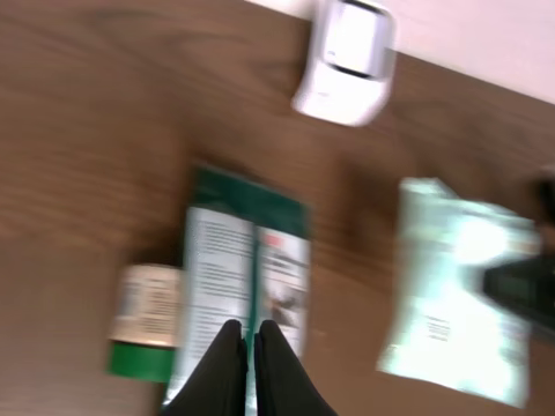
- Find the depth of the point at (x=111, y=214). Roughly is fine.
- 34 cm
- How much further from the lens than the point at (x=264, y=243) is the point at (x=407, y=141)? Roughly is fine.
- 18 cm
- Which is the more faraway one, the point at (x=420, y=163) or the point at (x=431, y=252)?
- The point at (x=420, y=163)
